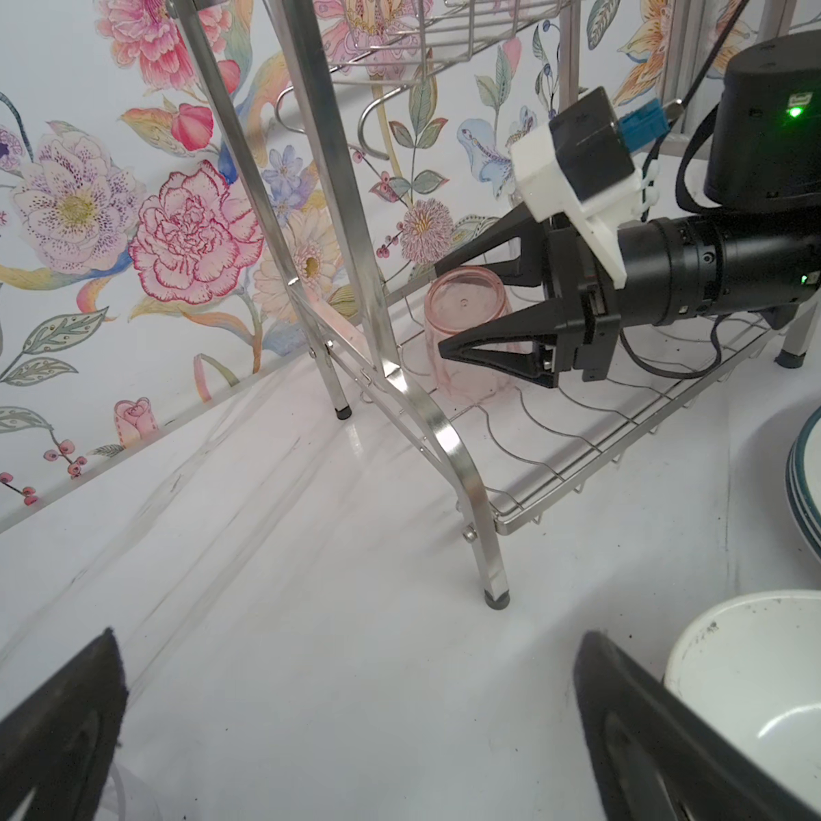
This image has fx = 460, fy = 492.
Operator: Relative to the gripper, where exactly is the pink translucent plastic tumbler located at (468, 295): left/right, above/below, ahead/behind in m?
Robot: 0.09 right, then 0.00 up, then 0.26 forward
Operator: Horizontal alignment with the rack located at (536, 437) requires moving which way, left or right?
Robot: right
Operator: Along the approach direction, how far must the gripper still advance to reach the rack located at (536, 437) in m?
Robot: 0.28
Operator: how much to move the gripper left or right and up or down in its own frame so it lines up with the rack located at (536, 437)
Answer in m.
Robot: 0.16 right, then 0.12 down
